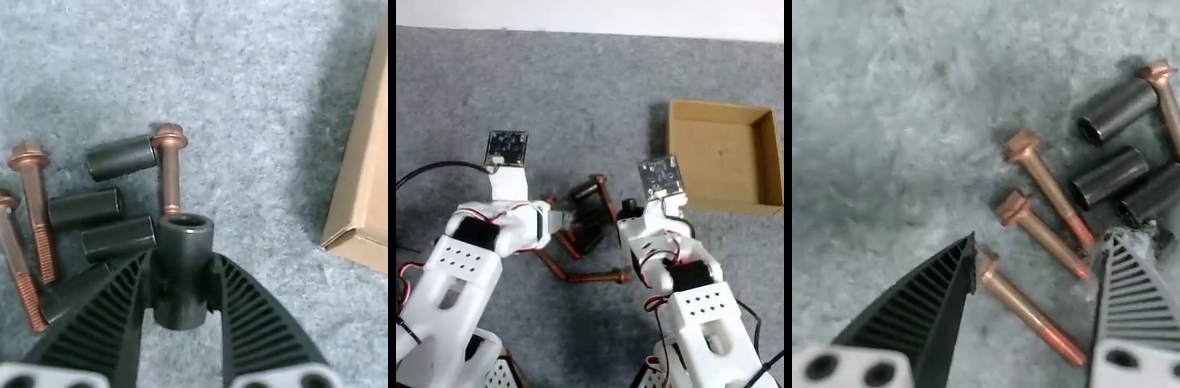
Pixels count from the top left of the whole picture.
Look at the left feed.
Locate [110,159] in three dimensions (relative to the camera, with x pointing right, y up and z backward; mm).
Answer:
(-43, 18, -186)

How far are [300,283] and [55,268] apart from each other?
0.387ft

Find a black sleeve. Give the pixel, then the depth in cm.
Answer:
[185, 243], 11.7 cm

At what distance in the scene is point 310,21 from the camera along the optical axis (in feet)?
0.763

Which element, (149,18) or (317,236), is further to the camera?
(149,18)

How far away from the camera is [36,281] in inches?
6.95

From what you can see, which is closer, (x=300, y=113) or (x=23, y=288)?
(x=23, y=288)

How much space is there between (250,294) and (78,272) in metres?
0.107

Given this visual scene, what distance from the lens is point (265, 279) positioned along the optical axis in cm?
17.5

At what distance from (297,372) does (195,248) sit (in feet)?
0.172

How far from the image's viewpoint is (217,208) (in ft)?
0.618

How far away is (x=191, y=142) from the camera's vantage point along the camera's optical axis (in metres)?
0.203

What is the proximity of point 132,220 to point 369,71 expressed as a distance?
16.0cm

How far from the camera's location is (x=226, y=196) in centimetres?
19.1

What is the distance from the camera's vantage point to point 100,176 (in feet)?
0.616

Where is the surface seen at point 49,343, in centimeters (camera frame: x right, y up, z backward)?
(-3.2, -3.3, -8.2)

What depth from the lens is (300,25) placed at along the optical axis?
0.759 ft

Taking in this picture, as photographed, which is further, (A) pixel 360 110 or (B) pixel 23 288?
(A) pixel 360 110
